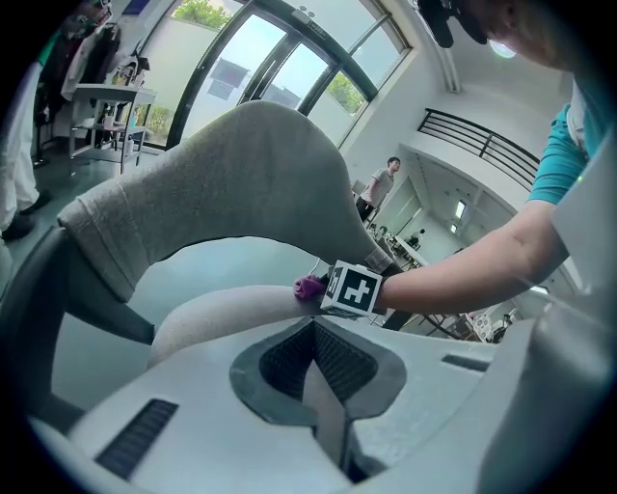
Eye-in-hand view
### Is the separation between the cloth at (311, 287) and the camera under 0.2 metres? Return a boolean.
false

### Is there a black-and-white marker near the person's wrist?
Yes, there is.

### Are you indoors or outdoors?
Indoors

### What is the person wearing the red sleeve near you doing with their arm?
The sleeve of the person near you is teal, not red, and their arm is reaching forward.

